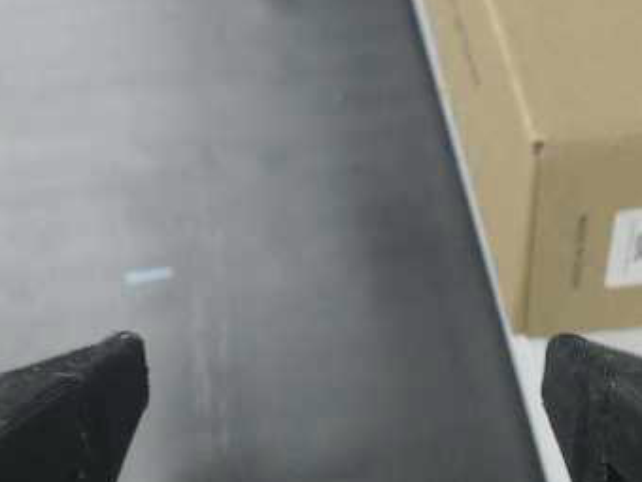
depth to the spot at pixel (410, 225) (cm):
49.4
depth at the spot at pixel (259, 261) (cm):
48.7
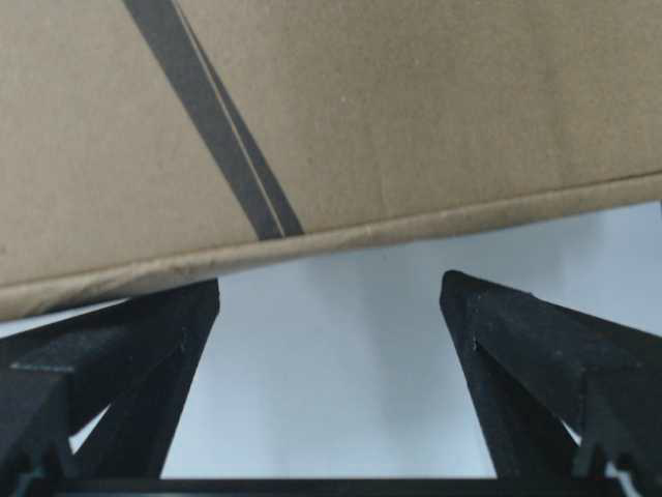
depth to the spot at pixel (524, 397) (cm):
12.4
depth at the spot at pixel (53, 444) (cm):
8.3
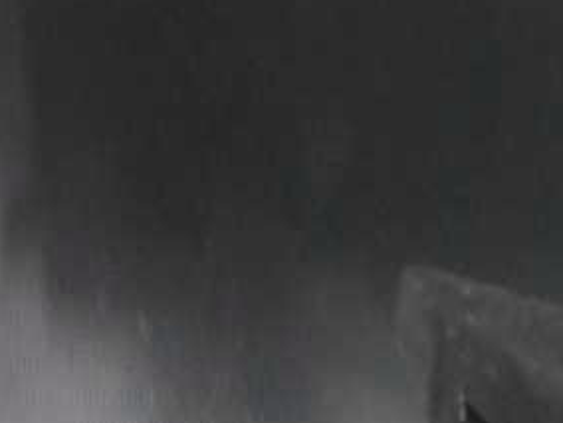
depth to the spot at pixel (443, 30) (cm):
21.5
depth at the spot at pixel (181, 30) (cm):
21.5
